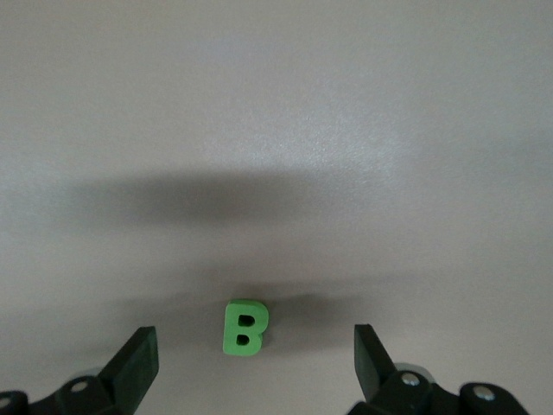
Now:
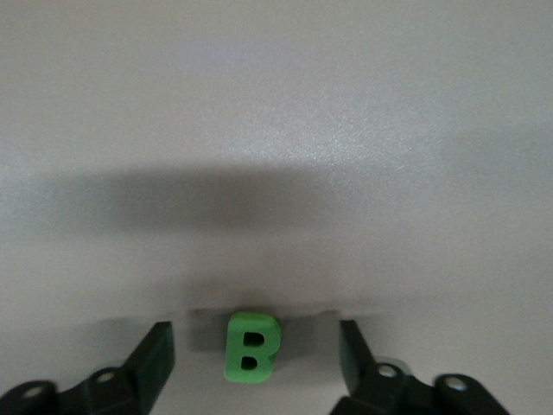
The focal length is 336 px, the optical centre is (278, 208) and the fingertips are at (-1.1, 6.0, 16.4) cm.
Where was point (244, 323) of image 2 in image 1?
[239, 307]
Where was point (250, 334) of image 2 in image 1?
[244, 317]
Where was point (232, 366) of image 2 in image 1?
[229, 341]
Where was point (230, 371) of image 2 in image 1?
[227, 346]
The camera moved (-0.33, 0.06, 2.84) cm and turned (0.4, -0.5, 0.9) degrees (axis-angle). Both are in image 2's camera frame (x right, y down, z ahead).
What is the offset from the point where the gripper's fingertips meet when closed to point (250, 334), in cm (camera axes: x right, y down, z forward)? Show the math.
In image 1: (244, 317)
Lens distortion: small, but there's too little parallax to triangulate reliably
Depth ≈ 15.7 cm
Right of the camera = (x - centre x) × depth / focal length = (250 - 278) × 15.7 / 336 = -1.3 cm
Down from the camera = (y - centre y) × depth / focal length = (334 - 208) × 15.7 / 336 = 5.9 cm
Offset = (right, down, depth) - fingertips = (-1.3, 5.9, 15.7) - (-1.1, 6.0, 16.4) = (-0.2, -0.1, -0.7) cm
Is that point where the fingertips would close? yes
